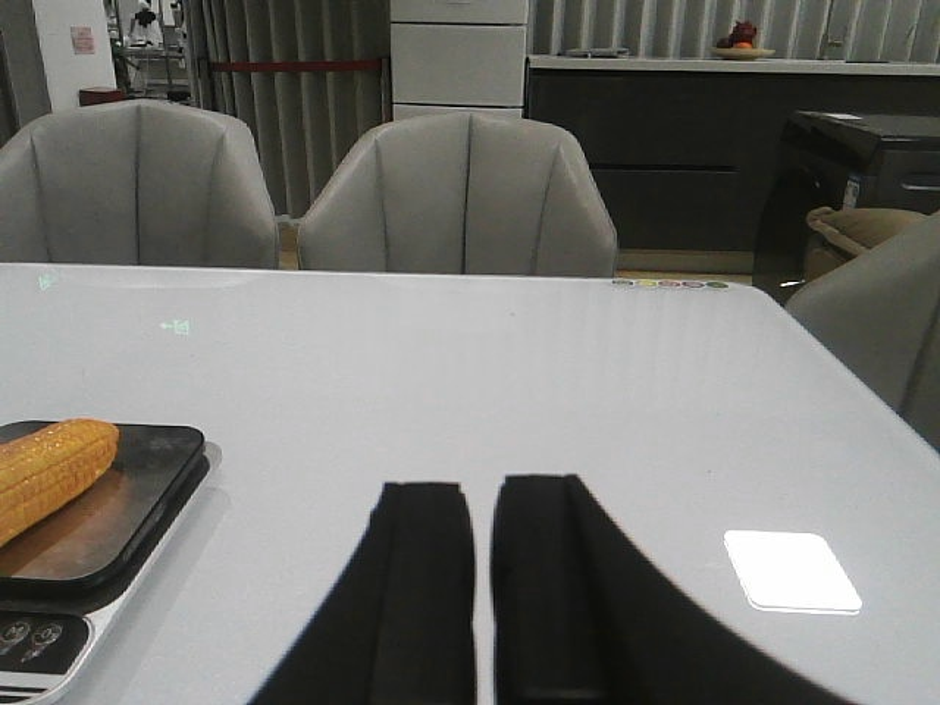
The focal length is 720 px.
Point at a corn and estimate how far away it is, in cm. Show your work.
Pixel: (53, 463)
Edges: (26, 436), (68, 501)
Span in pixels = sqrt((68 - 26)**2 + (501 - 436)**2) = 77 px
Actual span ~ 4.0 cm
Depth = focal length * actual span / span in pixels = 720 * 4.0 / 77 = 37.4 cm
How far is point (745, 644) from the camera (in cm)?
7.3
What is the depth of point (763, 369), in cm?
64.6
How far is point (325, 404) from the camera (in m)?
0.571
